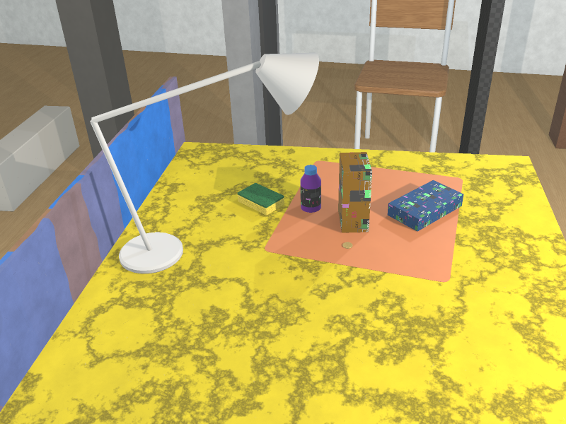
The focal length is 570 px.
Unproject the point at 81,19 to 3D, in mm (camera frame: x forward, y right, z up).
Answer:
(2518, -891, 850)

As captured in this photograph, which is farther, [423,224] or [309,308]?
[423,224]

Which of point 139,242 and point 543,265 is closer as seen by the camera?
point 543,265

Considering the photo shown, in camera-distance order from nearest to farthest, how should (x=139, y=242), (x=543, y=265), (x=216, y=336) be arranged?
(x=216, y=336) → (x=543, y=265) → (x=139, y=242)

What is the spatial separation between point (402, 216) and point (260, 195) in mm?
358

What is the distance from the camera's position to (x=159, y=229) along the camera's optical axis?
4.531 ft

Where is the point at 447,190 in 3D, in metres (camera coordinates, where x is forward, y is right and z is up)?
(1.418, 0.409, 0.054)

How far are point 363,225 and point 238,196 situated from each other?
338mm

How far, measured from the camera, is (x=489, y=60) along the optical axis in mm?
2538

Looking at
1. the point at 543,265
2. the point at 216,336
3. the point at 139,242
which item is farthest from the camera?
the point at 139,242

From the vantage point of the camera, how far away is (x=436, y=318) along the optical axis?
109.5 centimetres

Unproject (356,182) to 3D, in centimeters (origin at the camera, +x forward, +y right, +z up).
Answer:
(126.7, 16.4, 6.5)

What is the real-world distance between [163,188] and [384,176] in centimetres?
60.3

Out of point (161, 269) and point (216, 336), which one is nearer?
point (216, 336)

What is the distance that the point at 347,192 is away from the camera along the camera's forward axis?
128.1 centimetres

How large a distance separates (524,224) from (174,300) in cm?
82.7

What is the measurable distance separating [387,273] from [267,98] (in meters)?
1.506

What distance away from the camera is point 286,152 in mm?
1701

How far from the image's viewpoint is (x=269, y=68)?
1076 millimetres

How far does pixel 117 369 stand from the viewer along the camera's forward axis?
3.329 feet

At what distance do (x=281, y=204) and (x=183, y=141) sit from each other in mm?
495

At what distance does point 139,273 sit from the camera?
123.3 cm

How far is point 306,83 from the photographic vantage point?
42.09 inches
